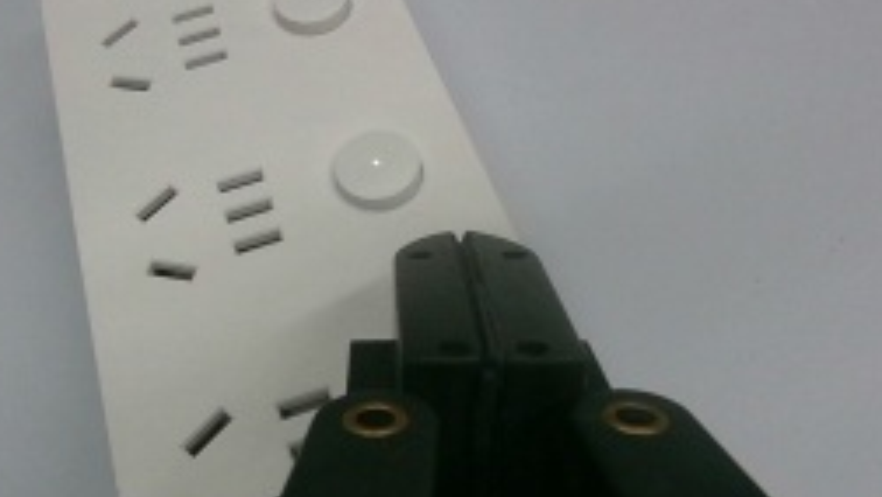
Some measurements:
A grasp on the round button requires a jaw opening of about 1.4cm.
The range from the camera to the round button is 12.4cm.
